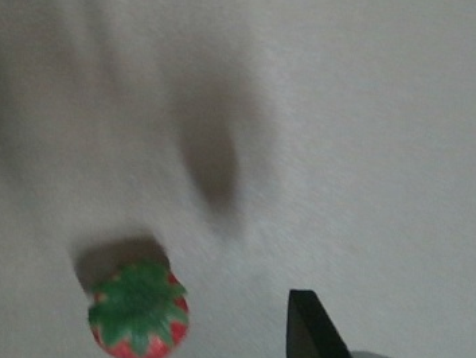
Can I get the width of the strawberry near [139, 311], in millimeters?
About 31 mm across.
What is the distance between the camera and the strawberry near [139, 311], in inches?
It's 6.5 in away.
